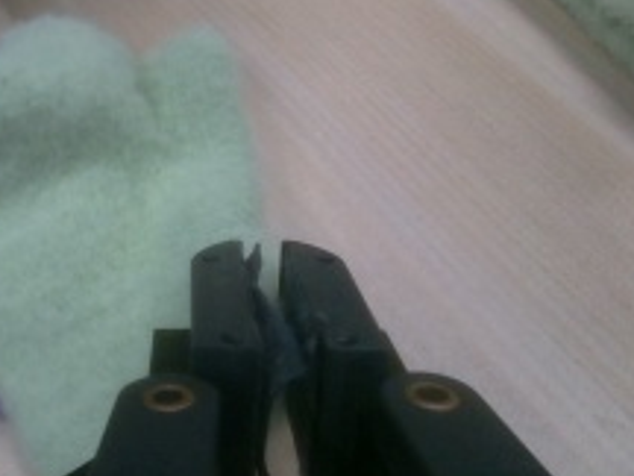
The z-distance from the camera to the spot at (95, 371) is 99 mm.
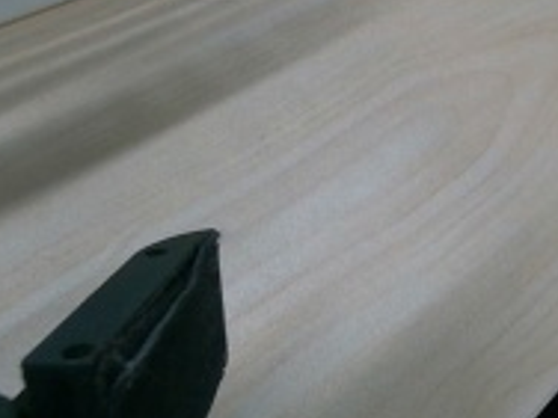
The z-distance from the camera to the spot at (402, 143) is 153 mm.
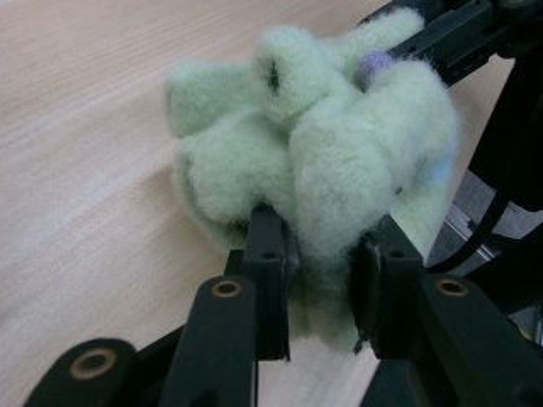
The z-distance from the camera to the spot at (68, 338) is 101 mm.
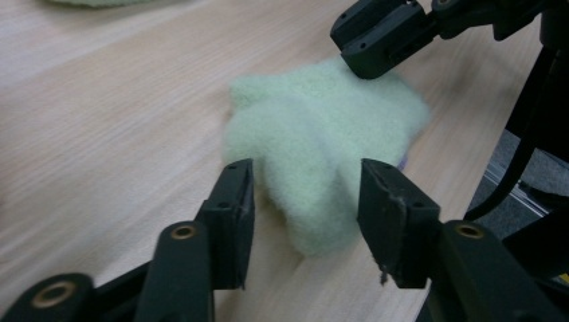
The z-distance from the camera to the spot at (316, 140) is 97 mm.
